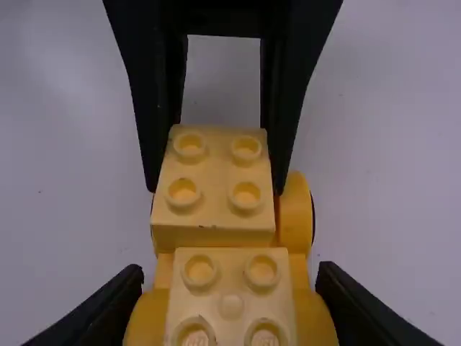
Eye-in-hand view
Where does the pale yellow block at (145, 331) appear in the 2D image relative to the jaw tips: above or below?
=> Below
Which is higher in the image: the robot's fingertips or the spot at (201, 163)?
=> The spot at (201, 163)
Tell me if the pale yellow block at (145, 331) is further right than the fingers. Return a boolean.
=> False
